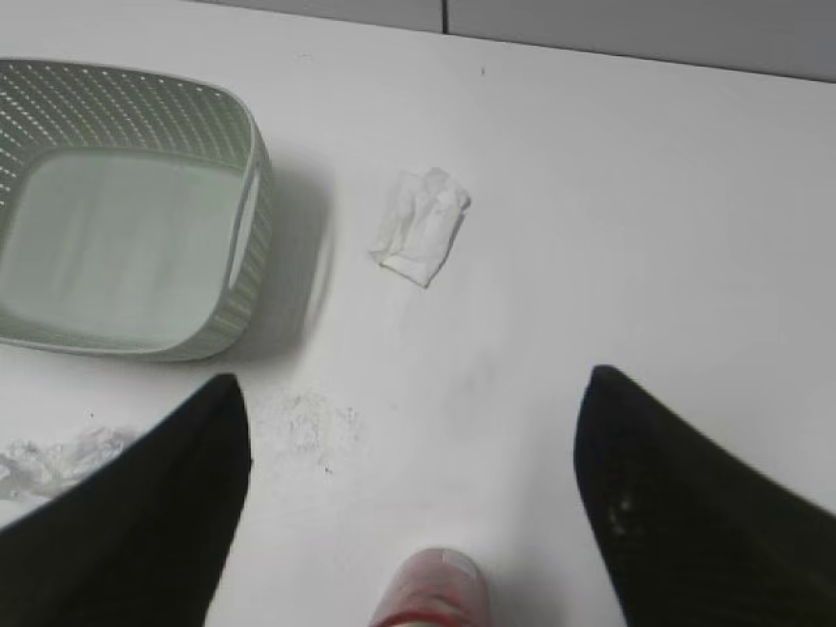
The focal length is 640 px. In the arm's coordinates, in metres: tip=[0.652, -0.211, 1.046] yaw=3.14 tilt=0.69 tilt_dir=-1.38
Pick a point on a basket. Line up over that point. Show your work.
Basket: pixel (255, 196)
Spot straight below the gripper: (480, 441)
Gap right in the picture ≈ -0.105 m
Gap up in the picture ≈ 0.122 m
Picture right, in the arm's axes = (cos(yaw), sin(yaw)) = (cos(3.14), sin(3.14)) = (-1.000, 0.002)
Picture up, in the arm's axes = (-sin(yaw), cos(yaw)) = (-0.002, -1.000)
Move = gap right × picture right + gap up × picture up = -0.105 × (-1.000, 0.002) + 0.122 × (-0.002, -1.000) = (0.105, -0.122) m
Target = tip + move = (0.652, -0.211) + (0.105, -0.122) = (0.757, -0.333) m
Length of the move = √(0.105² + (-0.122)²) = 0.161 m
Already lined up (within 0.02 m)? 0.161 ≥ 0.02, so no
